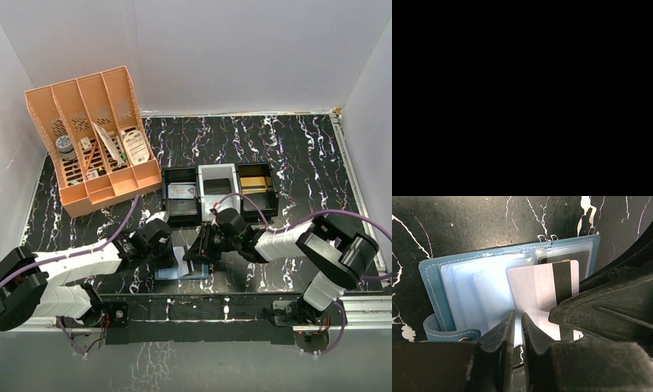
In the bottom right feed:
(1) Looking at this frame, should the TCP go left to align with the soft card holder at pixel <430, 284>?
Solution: Yes
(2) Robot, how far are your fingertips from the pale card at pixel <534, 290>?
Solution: 3 cm, roughly.
